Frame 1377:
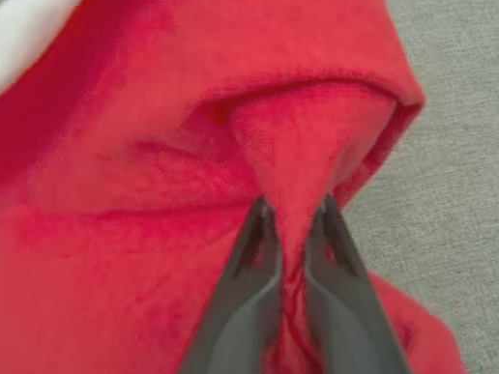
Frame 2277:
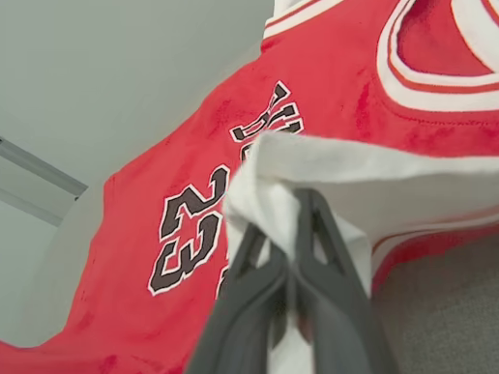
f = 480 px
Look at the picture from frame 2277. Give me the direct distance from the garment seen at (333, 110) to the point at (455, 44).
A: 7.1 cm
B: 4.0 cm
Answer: A
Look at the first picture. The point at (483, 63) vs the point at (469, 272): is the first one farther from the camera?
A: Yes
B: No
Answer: A
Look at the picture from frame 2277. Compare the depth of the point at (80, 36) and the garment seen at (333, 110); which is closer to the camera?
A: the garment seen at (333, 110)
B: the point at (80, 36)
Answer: A
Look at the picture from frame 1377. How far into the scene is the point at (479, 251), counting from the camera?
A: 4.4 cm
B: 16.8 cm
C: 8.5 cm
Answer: B
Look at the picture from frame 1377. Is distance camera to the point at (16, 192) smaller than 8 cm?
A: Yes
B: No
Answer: B
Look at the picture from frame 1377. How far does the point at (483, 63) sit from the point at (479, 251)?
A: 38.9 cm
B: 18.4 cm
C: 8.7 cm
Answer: C
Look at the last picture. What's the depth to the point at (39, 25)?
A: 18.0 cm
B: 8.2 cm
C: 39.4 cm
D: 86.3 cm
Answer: D
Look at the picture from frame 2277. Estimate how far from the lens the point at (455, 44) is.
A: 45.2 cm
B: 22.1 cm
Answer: B
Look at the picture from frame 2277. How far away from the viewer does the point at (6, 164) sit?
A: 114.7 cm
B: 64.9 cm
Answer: A
